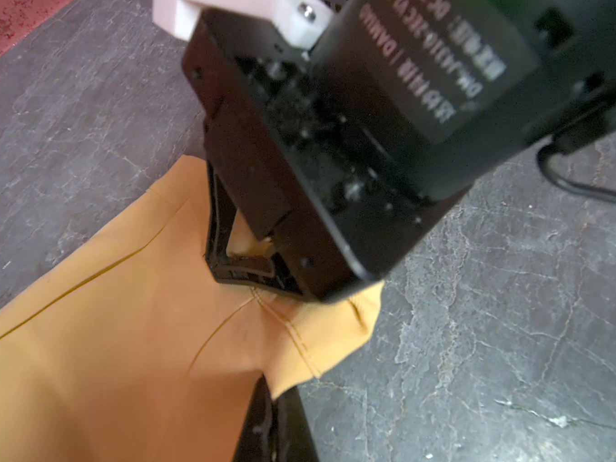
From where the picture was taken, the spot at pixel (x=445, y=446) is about 157 millimetres away.
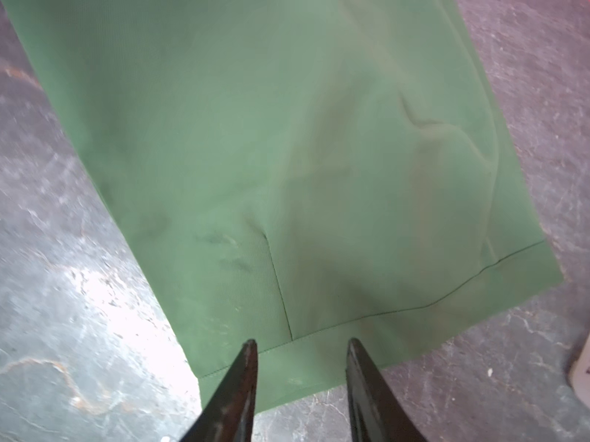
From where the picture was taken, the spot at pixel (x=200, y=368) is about 191 millimetres away.
